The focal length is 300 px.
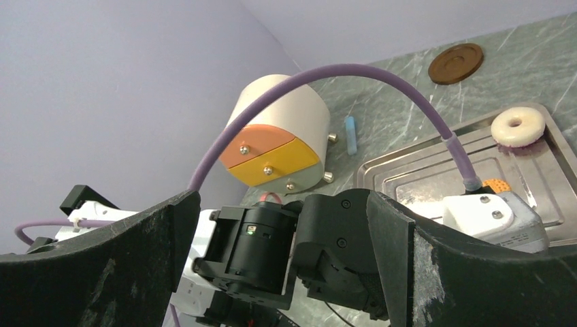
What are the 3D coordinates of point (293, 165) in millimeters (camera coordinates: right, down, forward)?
(-1, 8, 646)

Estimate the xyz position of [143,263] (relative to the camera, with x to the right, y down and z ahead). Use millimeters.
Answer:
(-49, 33, 95)

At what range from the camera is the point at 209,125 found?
0.873 metres

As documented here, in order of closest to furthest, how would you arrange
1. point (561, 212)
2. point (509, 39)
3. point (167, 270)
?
point (167, 270) < point (561, 212) < point (509, 39)

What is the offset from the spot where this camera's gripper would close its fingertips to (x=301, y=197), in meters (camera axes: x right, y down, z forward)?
(0.024, 0.070, 0.604)

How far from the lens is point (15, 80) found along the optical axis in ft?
1.967

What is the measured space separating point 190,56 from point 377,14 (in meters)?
0.516

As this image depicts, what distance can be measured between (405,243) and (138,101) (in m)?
0.805

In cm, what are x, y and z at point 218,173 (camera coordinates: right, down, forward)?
(-23.0, 3.4, 89.5)

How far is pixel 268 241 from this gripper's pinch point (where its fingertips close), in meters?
0.110

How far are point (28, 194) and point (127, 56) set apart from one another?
38.0 centimetres

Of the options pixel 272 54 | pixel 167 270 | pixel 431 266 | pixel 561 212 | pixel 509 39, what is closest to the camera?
pixel 431 266

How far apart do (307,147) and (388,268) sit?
49.3 cm

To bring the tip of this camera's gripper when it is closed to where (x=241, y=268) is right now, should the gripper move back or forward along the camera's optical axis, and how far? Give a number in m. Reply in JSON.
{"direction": "forward", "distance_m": 0.084}

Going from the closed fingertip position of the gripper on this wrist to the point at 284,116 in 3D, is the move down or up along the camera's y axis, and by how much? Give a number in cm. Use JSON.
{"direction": "up", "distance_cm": 11.0}

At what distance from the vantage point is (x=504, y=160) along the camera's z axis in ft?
1.537

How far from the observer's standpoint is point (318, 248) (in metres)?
0.187

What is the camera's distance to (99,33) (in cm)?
69.1

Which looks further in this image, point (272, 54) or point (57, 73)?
point (272, 54)

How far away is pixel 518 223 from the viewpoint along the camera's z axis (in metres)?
0.185

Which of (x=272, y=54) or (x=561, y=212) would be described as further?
(x=272, y=54)

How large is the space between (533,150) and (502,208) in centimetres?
34.3

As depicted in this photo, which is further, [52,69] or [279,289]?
[52,69]

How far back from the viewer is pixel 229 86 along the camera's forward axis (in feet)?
2.988

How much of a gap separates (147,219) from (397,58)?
0.835m

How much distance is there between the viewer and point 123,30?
72.4cm

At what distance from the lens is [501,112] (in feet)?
1.662
